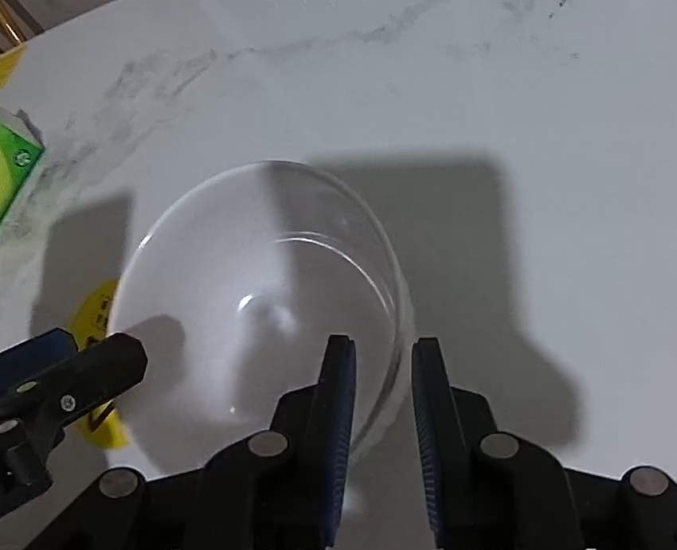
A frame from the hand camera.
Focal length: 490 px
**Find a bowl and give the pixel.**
246,275

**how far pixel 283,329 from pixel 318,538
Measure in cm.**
11.8

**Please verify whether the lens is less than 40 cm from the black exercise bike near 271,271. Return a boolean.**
no black exercise bike visible

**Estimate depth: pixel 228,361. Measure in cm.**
18.6

